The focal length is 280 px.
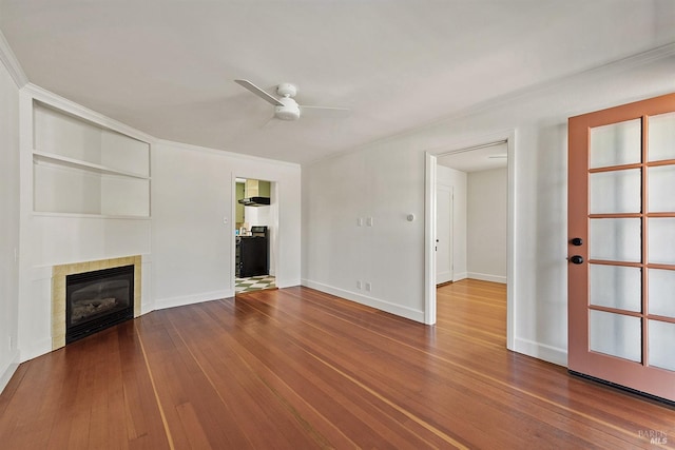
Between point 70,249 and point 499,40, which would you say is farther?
point 70,249

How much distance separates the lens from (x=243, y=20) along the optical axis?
1.70m

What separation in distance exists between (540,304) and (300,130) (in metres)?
3.25

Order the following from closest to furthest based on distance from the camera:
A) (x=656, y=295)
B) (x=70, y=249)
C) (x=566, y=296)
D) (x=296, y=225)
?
1. (x=656, y=295)
2. (x=566, y=296)
3. (x=70, y=249)
4. (x=296, y=225)

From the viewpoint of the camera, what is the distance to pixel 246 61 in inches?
83.0

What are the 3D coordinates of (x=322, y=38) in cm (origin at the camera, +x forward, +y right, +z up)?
(187, -10, 124)

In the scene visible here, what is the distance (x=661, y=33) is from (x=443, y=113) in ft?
5.26

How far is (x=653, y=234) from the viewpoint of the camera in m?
2.06

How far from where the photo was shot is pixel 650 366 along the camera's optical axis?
6.63 feet

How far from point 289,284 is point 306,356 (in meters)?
3.07

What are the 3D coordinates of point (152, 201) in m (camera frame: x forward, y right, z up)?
(4.07, -2.70, 0.34)

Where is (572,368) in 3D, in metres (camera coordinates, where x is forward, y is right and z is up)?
(2.31, 1.94, -1.19)

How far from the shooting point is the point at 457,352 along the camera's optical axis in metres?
2.76

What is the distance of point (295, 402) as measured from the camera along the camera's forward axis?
1981 millimetres

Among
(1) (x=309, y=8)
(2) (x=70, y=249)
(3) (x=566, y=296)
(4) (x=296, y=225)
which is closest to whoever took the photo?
(1) (x=309, y=8)

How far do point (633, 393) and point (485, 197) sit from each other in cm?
473

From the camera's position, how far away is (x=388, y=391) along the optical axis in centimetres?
210

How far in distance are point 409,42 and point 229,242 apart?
4100 millimetres

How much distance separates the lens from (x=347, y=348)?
2846 millimetres

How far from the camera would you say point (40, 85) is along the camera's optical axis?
257 cm

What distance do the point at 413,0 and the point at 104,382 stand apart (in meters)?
3.45

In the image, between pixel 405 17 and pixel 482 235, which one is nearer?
pixel 405 17

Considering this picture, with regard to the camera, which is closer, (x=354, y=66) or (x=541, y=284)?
(x=354, y=66)
